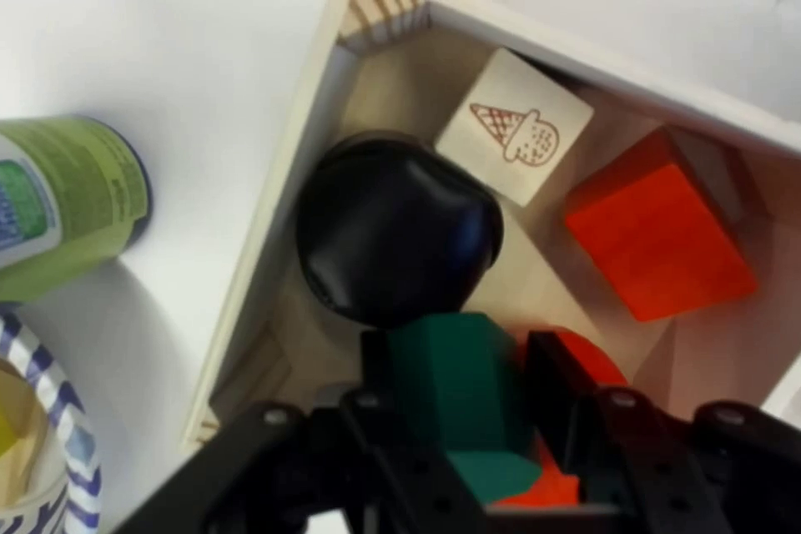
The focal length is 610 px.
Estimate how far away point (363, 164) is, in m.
0.155
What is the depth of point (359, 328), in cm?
20.4
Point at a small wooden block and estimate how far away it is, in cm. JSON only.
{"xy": [519, 122], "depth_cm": 15.4}
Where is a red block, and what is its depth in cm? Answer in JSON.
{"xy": [645, 226], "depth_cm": 16.3}
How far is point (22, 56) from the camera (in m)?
0.195
